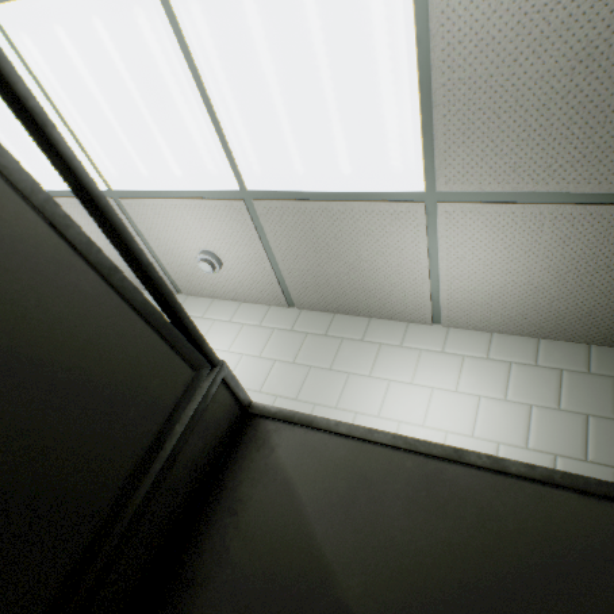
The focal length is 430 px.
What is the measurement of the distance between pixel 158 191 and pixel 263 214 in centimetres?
69

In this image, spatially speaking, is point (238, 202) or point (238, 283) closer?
point (238, 202)

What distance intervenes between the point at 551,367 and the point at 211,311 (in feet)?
7.46

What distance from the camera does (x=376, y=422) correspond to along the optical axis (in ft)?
7.46

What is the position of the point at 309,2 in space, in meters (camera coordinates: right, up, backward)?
(0.01, 1.07, -1.64)

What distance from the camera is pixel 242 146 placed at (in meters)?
2.21

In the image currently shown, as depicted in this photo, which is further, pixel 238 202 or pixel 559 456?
pixel 238 202

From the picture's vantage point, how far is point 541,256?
6.53ft

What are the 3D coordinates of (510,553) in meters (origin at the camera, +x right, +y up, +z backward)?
(0.37, -0.45, -0.72)

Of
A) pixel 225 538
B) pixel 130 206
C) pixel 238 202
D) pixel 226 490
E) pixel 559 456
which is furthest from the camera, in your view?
pixel 130 206

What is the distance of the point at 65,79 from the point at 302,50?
1.32 metres

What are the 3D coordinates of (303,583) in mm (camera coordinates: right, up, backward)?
(-6, -530, -782)

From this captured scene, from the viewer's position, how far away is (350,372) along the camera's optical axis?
255 centimetres

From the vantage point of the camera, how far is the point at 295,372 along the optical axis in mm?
2659

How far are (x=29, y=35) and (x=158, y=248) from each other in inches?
50.2

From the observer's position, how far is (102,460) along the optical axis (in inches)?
29.4

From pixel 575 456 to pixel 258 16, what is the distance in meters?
2.27

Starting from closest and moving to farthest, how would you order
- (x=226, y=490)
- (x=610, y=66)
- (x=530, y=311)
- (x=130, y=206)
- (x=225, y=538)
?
(x=225, y=538)
(x=226, y=490)
(x=610, y=66)
(x=530, y=311)
(x=130, y=206)

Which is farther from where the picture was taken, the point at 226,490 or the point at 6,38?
the point at 6,38

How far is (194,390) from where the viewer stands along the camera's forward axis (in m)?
0.92

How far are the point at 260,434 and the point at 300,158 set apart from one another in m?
1.49

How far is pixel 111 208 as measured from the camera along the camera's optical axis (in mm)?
705

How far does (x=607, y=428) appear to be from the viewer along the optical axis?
1.93 metres
